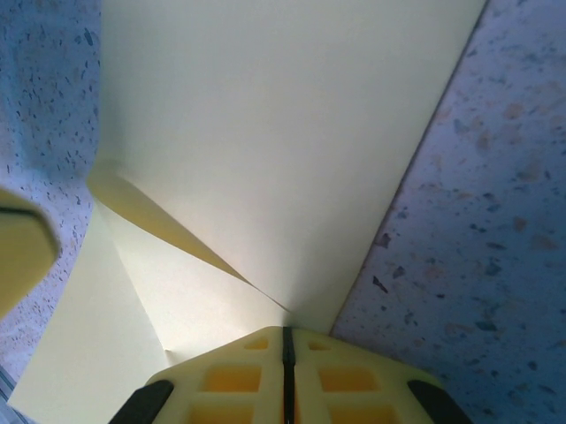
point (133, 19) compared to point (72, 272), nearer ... point (133, 19)
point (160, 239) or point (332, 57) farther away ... point (160, 239)
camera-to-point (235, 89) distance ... 0.080 metres
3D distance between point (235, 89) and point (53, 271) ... 0.144 metres
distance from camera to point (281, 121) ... 0.076 metres
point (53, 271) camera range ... 0.166 metres
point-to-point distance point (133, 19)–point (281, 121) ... 0.053 metres
